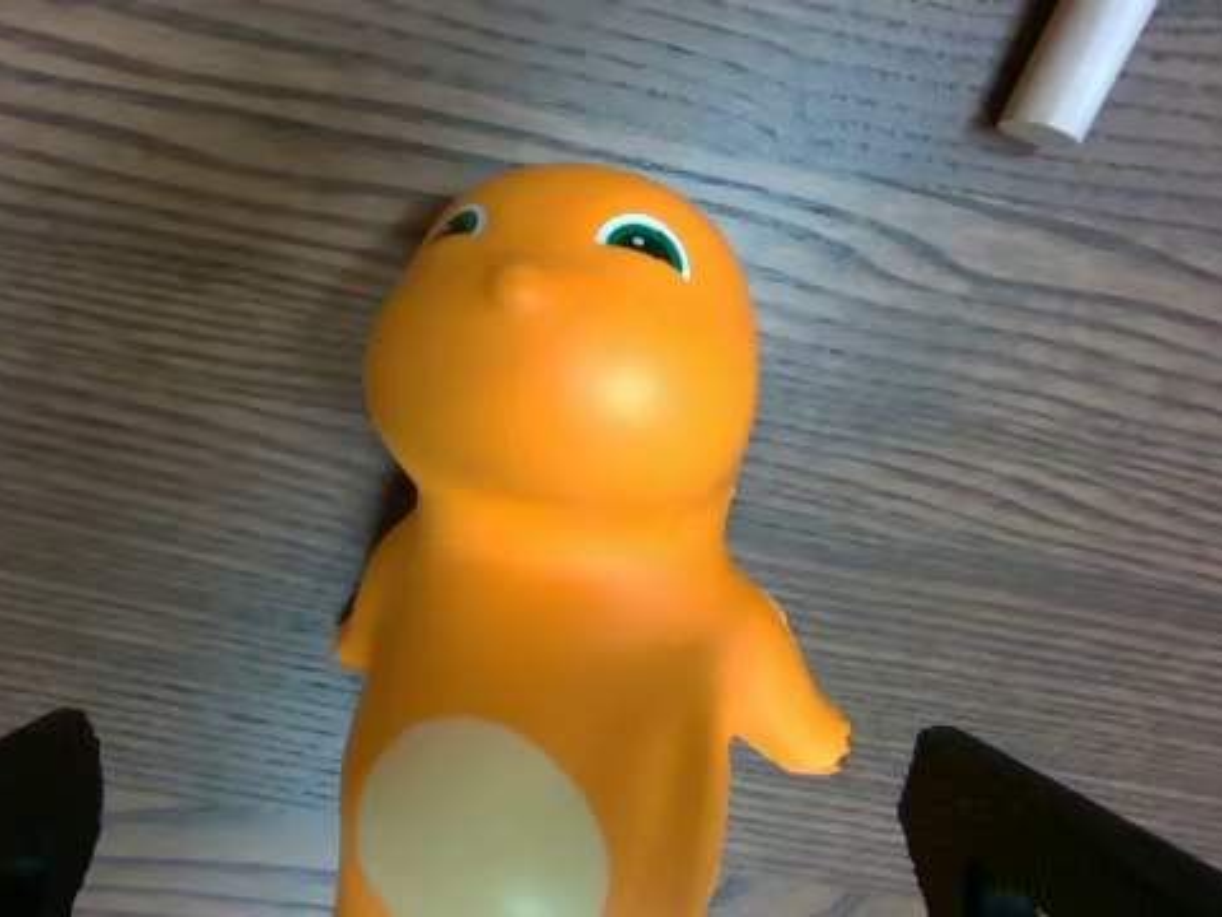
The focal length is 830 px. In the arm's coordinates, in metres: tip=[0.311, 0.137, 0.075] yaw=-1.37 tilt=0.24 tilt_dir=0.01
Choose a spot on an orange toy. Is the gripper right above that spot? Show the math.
Orange toy: pixel (568, 640)
Going straight down, the gripper lands at: (492, 659)
Error right in the picture ≈ 0.011 m
Error up in the picture ≈ 0.003 m
Picture right, in the arm's axes = (cos(yaw), sin(yaw)) = (cos(-1.37), sin(-1.37)) = (0.199, -0.980)
Picture up, in the arm's axes = (-sin(yaw), cos(yaw)) = (0.980, 0.199)
Move = error right × picture right + error up × picture up = 0.011 × (0.199, -0.980) + 0.003 × (0.980, 0.199) = (0.005, -0.010) m
Goal = tip + move = (0.311, 0.137) + (0.005, -0.010) = (0.316, 0.127) m
Distance to move = √(0.005² + (-0.010)²) = 0.011 m
Lined up (within 0.02 m)? 0.011 < 0.02, so yes
